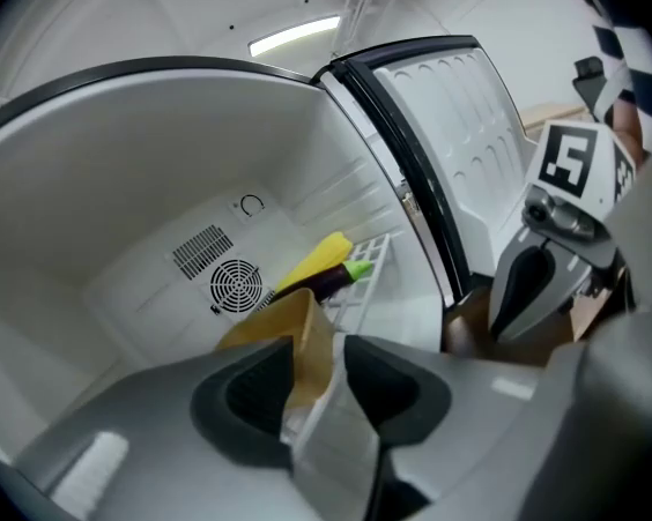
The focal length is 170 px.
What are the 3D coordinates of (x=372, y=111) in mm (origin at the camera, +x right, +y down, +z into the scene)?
(66, -200, 186)

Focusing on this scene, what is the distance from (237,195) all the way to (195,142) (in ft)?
0.595

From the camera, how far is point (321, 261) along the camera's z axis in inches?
10.75

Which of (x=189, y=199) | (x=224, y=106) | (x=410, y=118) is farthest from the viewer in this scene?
(x=189, y=199)

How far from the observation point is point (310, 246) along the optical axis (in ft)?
1.237

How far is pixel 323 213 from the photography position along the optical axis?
319 millimetres

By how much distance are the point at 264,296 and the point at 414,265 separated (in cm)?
27.2

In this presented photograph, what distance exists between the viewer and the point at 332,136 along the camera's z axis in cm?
22.1

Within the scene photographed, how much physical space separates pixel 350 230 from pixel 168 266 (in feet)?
0.991

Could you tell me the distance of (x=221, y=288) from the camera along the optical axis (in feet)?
0.783

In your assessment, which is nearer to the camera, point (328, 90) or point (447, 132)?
point (328, 90)

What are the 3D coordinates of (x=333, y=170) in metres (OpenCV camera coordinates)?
(0.013, -0.143, 0.255)

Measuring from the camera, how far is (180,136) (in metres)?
0.096

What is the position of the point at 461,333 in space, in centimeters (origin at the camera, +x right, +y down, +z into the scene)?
(26.6, 14.5, 28.4)

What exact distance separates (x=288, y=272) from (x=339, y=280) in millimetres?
134

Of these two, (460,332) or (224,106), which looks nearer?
(224,106)

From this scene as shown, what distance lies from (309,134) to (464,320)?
448 millimetres

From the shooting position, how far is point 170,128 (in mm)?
81

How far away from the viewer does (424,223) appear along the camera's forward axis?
260 mm

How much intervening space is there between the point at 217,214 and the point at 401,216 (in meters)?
0.305

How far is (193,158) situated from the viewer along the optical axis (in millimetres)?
134

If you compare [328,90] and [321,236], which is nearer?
[328,90]

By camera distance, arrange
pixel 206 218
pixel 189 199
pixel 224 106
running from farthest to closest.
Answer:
pixel 206 218
pixel 189 199
pixel 224 106
